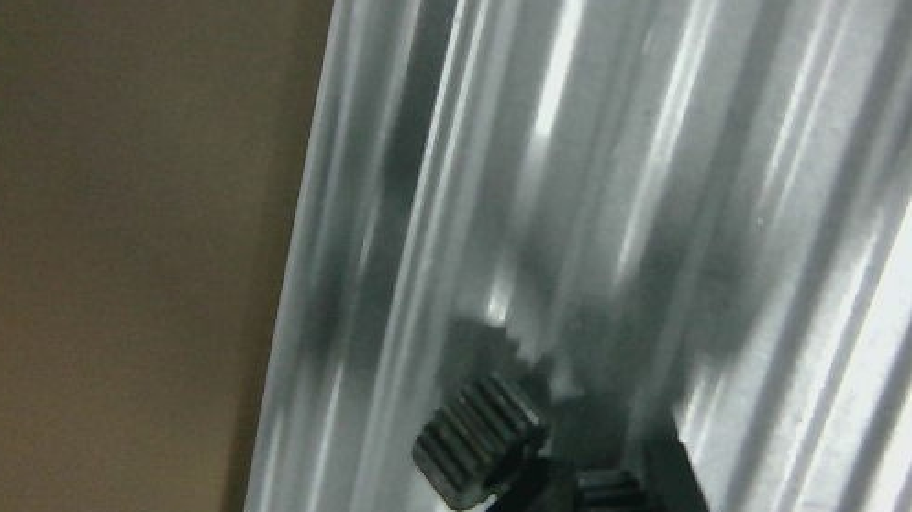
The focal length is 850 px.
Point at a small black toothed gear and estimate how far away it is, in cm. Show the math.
Pixel: (478, 443)
Opposite edges: (434, 486), (525, 395)
Span in pixels = √((525 − 434)² + (486 − 395)²) = 129 px
Actual span ≈ 2.1 cm
Distance from the camera = focal length × actual span ÷ span in pixels = 850 × 2.1 ÷ 129 = 13.8 cm
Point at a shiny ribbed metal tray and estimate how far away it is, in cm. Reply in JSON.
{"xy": [718, 123], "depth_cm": 13.8}
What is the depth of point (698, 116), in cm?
13.8
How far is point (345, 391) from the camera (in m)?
0.154
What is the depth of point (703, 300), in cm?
14.5
